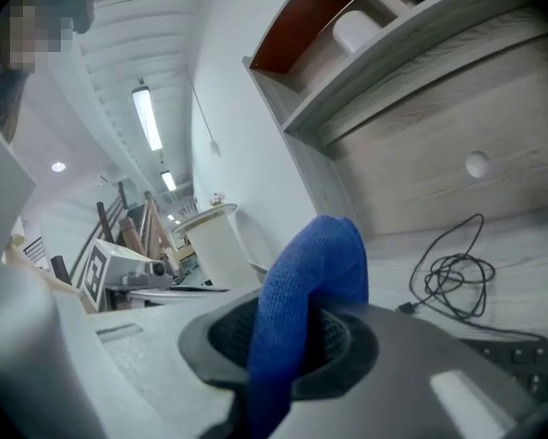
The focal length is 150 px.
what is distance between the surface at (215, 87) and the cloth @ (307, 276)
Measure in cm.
131.0
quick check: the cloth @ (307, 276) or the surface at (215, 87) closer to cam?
cloth @ (307, 276)
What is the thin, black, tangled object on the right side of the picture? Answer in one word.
Cable
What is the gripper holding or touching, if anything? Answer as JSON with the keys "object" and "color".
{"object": "cloth", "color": "blue"}
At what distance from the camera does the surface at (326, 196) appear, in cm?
33.9
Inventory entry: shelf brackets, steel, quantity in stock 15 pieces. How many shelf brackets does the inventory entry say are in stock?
The entry says 15 pieces are in stock.
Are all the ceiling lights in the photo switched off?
No, the ceiling lights are on.
